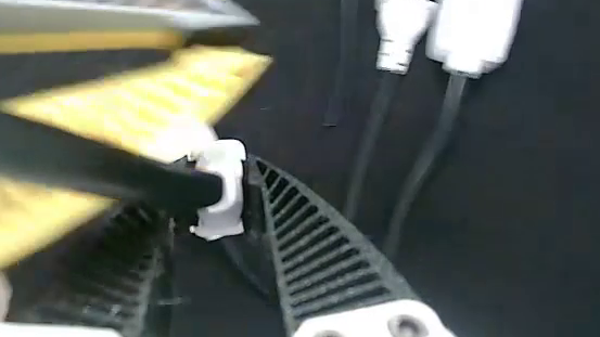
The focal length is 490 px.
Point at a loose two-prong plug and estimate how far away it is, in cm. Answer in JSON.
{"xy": [401, 21], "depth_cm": 24.7}
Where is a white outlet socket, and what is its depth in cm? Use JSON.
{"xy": [477, 15], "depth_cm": 23.5}
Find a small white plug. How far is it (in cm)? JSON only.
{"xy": [231, 206], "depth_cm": 11.9}
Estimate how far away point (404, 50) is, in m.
0.247
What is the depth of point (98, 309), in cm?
8.2
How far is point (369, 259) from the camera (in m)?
0.092
